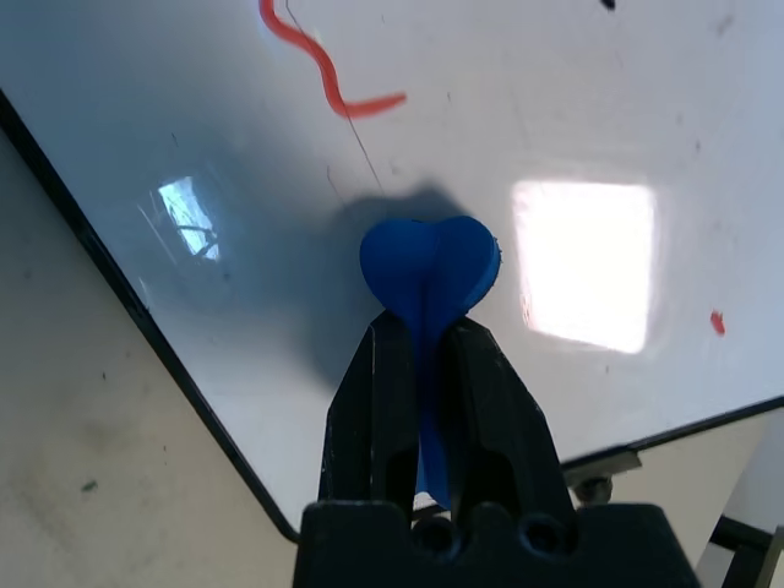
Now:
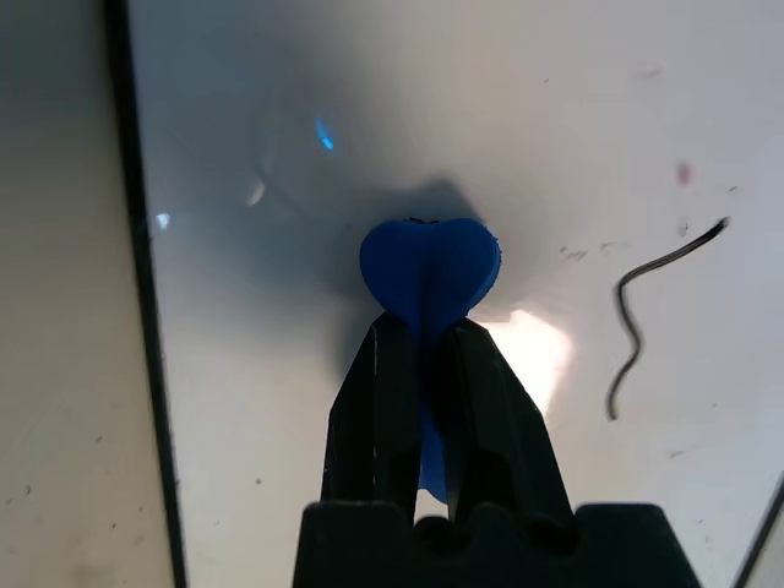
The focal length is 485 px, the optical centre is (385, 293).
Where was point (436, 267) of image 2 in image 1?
moved
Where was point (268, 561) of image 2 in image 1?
[296, 388]
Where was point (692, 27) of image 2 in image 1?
out of view
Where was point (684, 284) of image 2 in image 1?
out of view
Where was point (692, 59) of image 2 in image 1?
out of view
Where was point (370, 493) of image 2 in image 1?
on the gripper
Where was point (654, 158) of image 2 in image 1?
out of view
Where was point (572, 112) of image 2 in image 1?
out of view
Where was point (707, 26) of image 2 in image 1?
out of view
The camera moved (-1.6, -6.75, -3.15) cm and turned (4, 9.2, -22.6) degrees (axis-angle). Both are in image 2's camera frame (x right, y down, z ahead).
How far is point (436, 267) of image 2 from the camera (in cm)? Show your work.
In image 1: it moved, so can't triangulate
Depth by eye ≈ 11.2 cm
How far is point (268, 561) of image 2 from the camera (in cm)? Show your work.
In image 1: (296, 388)
Lens distortion: small
Without the rotation = (296, 388) rotated by (-4, -9.2, 22.6) degrees = (173, 368)
Shift in y = 368 - 561 = -193 px
Pixels from centre = 368 - 293 = 75 px
Depth = (focal length · move down - pixels from centre · move ahead) / shift = (485 · (-6.75) - 75 · (-3.15)) / (-193) = (-3273.75 - (-236.25)) / (-193) = -3037.5 / (-193) = 15.7 cm
